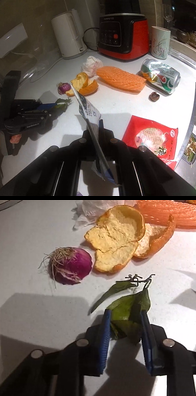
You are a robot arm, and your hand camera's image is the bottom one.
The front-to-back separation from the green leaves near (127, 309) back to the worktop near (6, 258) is 4.9 cm.
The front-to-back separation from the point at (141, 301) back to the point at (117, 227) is 3.6 cm.
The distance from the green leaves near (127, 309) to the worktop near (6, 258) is 16.8 cm.
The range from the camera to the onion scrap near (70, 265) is 13.9 cm.
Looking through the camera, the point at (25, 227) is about 19.5 cm away.
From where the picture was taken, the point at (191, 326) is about 12.2 cm away.
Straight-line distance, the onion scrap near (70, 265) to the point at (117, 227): 7.1 cm.
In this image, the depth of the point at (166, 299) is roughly 13.6 cm.
